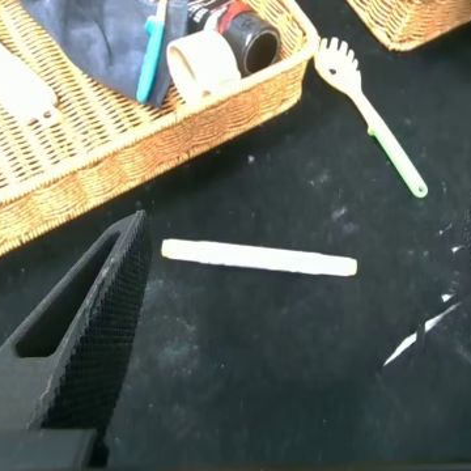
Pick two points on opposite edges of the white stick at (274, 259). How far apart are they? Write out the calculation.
True span ≈ 15.3 cm
Edges: (163, 248), (356, 268)
Span in pixels = √((356 - 163)² + (268 - 248)²) = 194 px
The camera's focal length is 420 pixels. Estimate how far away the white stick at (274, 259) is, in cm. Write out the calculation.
Depth = focal length × true span / span in pixels = 420 × 15.3 / 194 = 33.1 cm
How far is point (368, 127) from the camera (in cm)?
39.9
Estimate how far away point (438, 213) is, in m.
0.38
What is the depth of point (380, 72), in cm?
42.3
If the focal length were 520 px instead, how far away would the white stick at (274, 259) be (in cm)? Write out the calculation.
Depth = focal length × true span / span in pixels = 520 × 15.3 / 194 = 41.0 cm
